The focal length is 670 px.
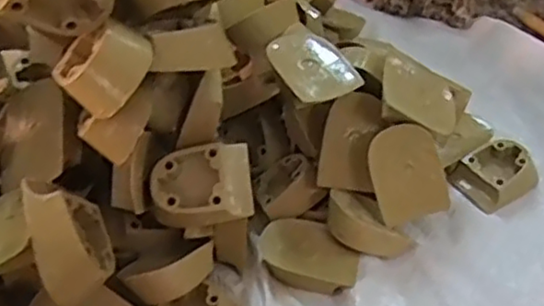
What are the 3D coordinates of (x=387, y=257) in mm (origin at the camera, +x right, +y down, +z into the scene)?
(68, 61, 389)

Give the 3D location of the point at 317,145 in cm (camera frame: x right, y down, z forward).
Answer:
(2.7, -0.5, 40.4)

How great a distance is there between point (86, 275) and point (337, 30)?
12.56 inches

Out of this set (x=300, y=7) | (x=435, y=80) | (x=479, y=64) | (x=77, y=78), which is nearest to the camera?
(x=77, y=78)

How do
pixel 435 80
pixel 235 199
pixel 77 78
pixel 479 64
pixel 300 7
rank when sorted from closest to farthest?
pixel 77 78 → pixel 235 199 → pixel 435 80 → pixel 300 7 → pixel 479 64

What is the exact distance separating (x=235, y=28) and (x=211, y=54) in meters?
0.110

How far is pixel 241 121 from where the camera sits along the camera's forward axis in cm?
43.9

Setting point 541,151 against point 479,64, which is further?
point 479,64

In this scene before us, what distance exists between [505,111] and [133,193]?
0.315 meters

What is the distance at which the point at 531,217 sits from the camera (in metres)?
0.421

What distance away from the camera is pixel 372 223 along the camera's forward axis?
38.6 centimetres

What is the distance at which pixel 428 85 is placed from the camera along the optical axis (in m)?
0.395

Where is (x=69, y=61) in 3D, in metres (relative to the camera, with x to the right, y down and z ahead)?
(-0.091, -0.041, 0.304)

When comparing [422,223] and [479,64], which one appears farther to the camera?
[479,64]

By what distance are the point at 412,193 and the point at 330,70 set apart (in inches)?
3.38

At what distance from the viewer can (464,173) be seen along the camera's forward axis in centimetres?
44.4

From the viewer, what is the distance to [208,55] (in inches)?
12.28

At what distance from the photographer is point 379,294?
0.367 m

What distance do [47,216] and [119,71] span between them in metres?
0.070

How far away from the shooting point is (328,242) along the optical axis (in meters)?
0.390

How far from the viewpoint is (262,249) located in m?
0.385

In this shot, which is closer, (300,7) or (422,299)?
(422,299)

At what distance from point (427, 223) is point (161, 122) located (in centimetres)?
17.6
